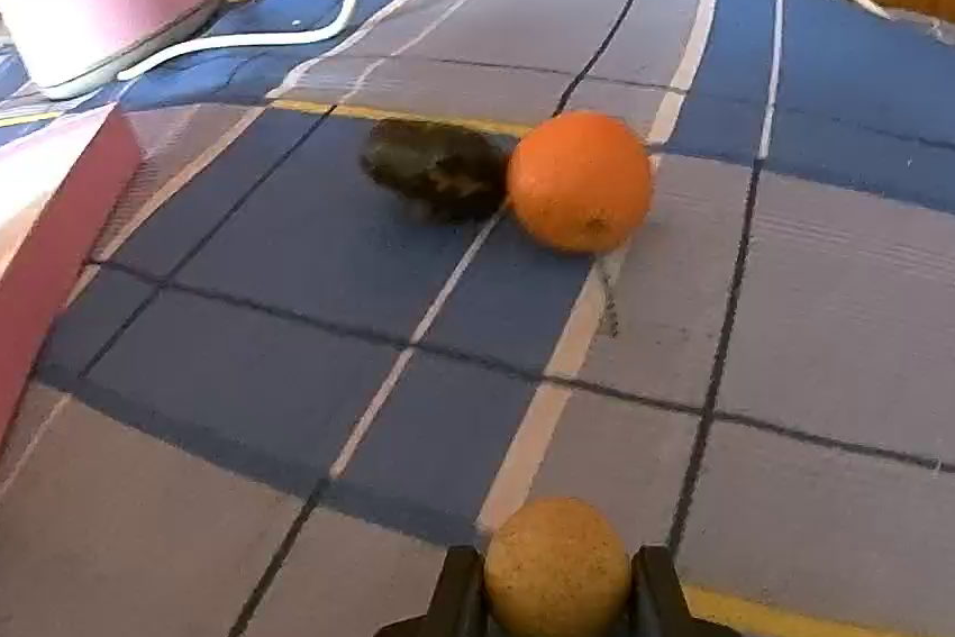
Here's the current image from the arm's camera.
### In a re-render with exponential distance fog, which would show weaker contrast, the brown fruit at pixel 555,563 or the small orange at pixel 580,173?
the small orange

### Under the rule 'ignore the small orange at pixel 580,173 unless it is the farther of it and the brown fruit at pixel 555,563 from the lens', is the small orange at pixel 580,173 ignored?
no

